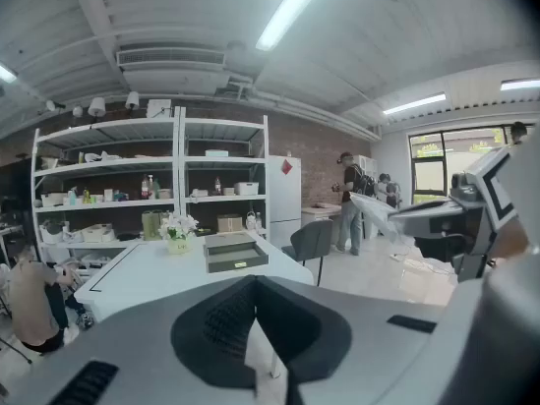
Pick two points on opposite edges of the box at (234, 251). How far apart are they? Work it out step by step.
Physical size ≈ 25.4 cm
Endpoints: (206, 255), (259, 248)
Size in pixels = √((259 − 206)² + (255 − 248)²) = 53 px
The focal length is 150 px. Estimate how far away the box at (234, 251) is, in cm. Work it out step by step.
Distance from the camera = focal length × physical size ÷ size in pixels = 150 × 25.4 ÷ 53 = 71.9 cm
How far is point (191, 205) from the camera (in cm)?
204.6
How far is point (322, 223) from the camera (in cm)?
123.0
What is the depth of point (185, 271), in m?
0.511
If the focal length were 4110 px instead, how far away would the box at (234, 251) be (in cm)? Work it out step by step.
Distance from the camera = focal length × physical size ÷ size in pixels = 4110 × 25.4 ÷ 53 = 1969.7 cm
